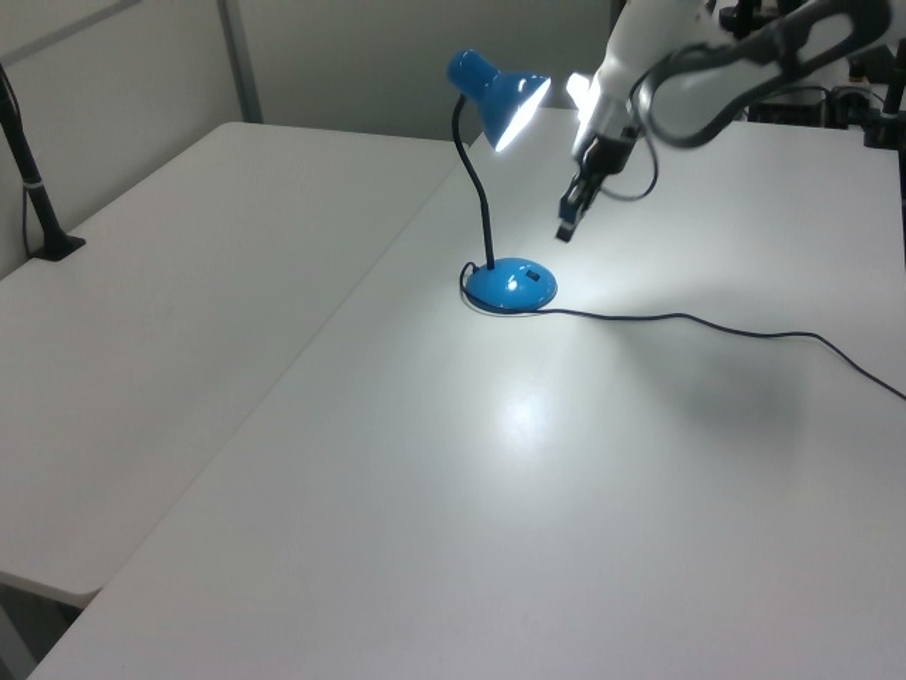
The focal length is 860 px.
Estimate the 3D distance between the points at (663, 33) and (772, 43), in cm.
14.8
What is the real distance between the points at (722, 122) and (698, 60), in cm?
6.9
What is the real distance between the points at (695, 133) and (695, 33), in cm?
13.8
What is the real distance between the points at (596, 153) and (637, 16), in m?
0.172
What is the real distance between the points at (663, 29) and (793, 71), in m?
0.169
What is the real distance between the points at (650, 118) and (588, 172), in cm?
16.7
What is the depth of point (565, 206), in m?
1.112
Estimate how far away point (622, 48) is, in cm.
99.8
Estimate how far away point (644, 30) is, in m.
0.974
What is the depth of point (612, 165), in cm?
108.8
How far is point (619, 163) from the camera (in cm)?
109.1
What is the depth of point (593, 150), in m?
1.079
